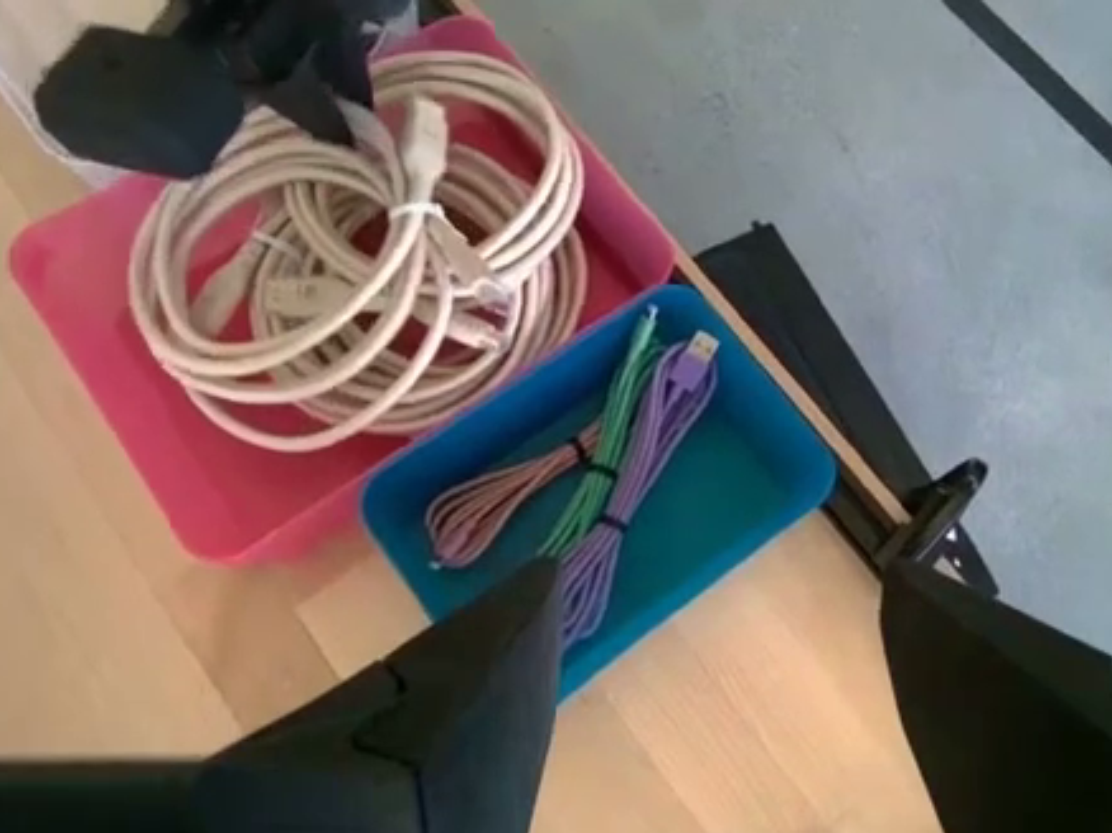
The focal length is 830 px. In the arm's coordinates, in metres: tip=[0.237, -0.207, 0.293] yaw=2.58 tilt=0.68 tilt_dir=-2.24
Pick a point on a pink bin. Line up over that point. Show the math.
Pink bin: at (255, 504)
Going straight down, the gripper lands at: (620, 690)
Gap right in the image ≈ -0.184 m
Gap up in the image ≈ 0.088 m
Image right, in the arm's axes = (cos(yaw), sin(yaw)) = (cos(2.58), sin(2.58)) = (-0.846, 0.533)
Image up, in the arm's axes = (-sin(yaw), cos(yaw)) = (-0.533, -0.846)
Move = gap right * image right + gap up * image up = -0.184 * (-0.846, 0.533) + 0.088 * (-0.533, -0.846) = (0.109, -0.173) m
New position = tip + move = (0.237, -0.207) + (0.109, -0.173) = (0.346, -0.380) m
Length of the move = sqrt(0.109^2 + (-0.173)^2) = 0.204 m
Lined up before the move (within 0.02 m)? 0.204 >= 0.02, so no
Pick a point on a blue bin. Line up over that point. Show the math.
Blue bin: at (745, 481)
Going straight down, the gripper lands at: (620, 690)
Gap right in the image ≈ 0.063 m
Gap up in the image ≈ 0.106 m
Image right, in the arm's axes = (cos(yaw), sin(yaw)) = (cos(2.58), sin(2.58)) = (-0.846, 0.533)
Image up, in the arm's axes = (-sin(yaw), cos(yaw)) = (-0.533, -0.846)
Move = gap right * image right + gap up * image up = 0.063 * (-0.846, 0.533) + 0.106 * (-0.533, -0.846) = (-0.110, -0.056) m
New position = tip + move = (0.237, -0.207) + (-0.110, -0.056) = (0.127, -0.263) m
Length of the move = sqrt((-0.110)^2 + (-0.056)^2) = 0.123 m
Lined up before the move (within 0.02 m)? 0.123 >= 0.02, so no
